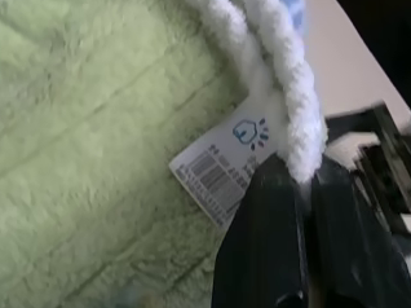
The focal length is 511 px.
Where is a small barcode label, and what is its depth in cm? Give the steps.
Pixel: (228, 162)
Opposite edges: (192, 198), (269, 134)
Size in pixels = √((269 - 192)² + (198 - 134)²) = 100 px
Actual size ≈ 2.4 cm
Depth = focal length · actual size / size in pixels = 511 · 2.4 / 100 = 12.3 cm
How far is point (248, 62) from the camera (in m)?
0.114
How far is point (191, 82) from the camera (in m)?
0.122
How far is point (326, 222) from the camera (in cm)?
8.8
